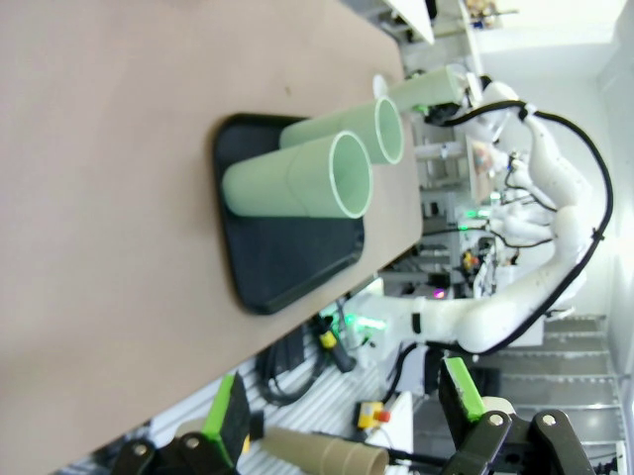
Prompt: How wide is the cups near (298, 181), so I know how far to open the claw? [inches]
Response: 3.0 in

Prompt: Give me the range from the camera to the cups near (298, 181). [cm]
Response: 34.0 cm

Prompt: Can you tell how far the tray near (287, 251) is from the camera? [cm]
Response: 51.5 cm

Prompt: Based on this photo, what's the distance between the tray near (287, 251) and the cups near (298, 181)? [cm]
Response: 19.0 cm

